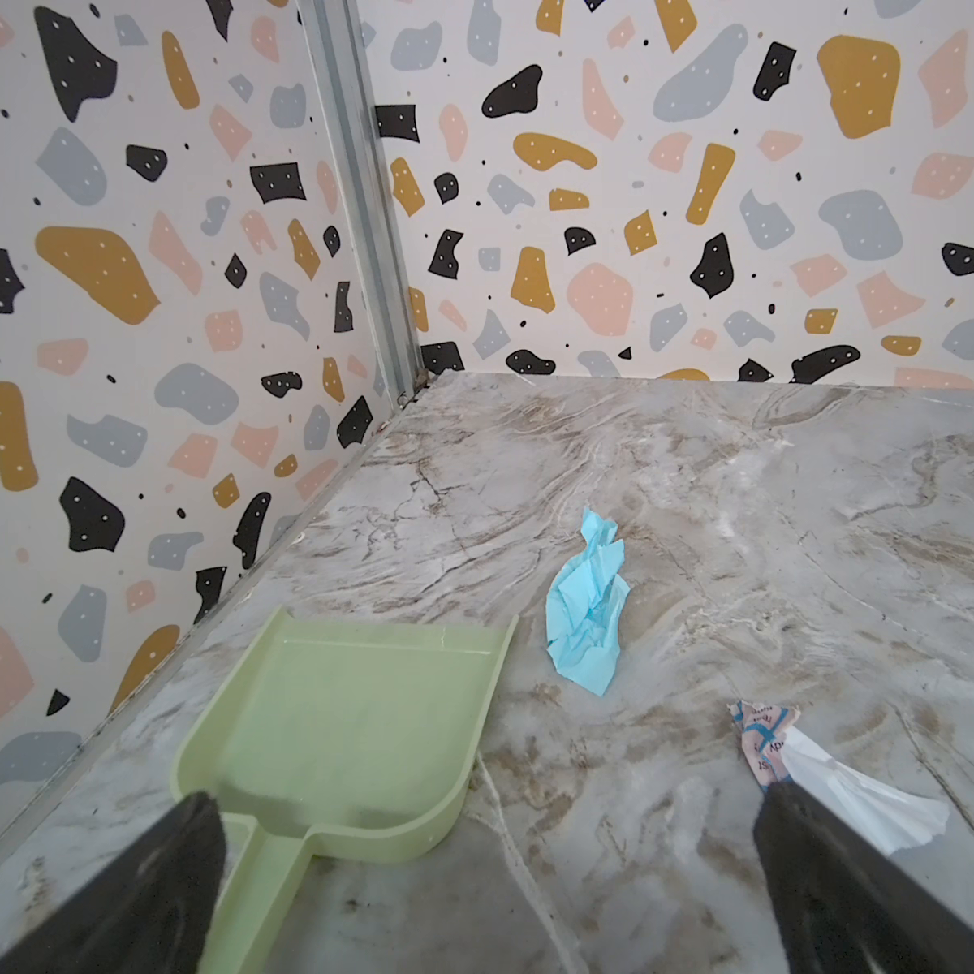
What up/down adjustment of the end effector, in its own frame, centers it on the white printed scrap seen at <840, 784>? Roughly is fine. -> down 8 cm
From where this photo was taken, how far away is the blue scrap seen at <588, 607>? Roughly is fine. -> 26 cm
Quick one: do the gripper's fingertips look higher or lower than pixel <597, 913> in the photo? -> higher
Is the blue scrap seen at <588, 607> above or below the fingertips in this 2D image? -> above
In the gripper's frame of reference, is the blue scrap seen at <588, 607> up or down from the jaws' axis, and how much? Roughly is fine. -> down 7 cm
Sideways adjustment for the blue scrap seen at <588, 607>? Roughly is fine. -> right 5 cm
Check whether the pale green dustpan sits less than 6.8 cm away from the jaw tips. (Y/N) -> N
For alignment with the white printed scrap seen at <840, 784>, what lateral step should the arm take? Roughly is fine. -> right 12 cm
